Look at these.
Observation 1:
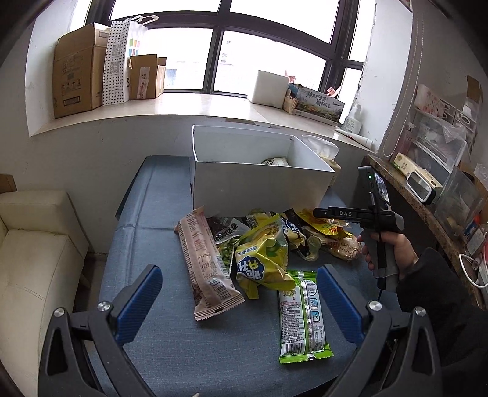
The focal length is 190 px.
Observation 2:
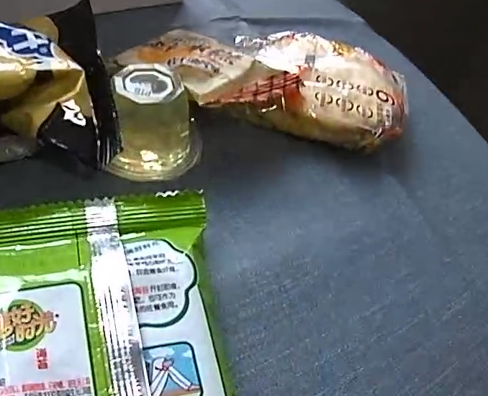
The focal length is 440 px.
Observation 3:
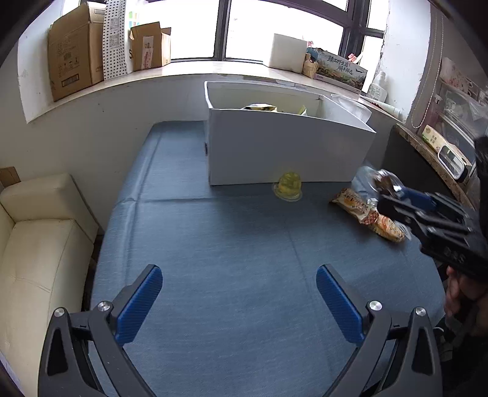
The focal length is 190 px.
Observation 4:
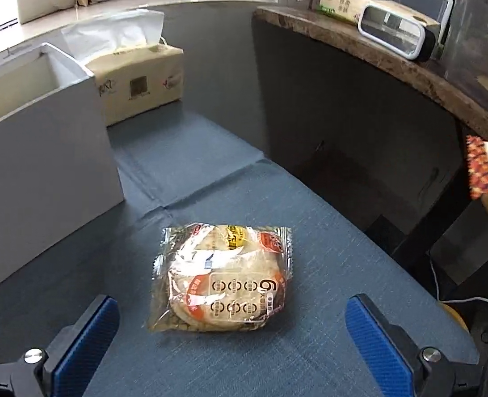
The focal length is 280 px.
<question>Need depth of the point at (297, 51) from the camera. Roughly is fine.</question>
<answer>0.67 m</answer>
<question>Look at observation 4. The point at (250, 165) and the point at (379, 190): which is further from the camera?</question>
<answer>the point at (379, 190)</answer>
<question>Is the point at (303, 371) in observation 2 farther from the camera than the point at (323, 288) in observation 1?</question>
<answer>yes</answer>
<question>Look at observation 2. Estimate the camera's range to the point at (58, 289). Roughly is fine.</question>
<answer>0.11 m</answer>
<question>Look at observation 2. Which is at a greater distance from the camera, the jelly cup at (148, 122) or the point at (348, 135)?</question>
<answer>the point at (348, 135)</answer>
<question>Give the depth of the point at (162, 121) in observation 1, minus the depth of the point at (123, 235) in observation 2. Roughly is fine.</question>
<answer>0.32 m</answer>
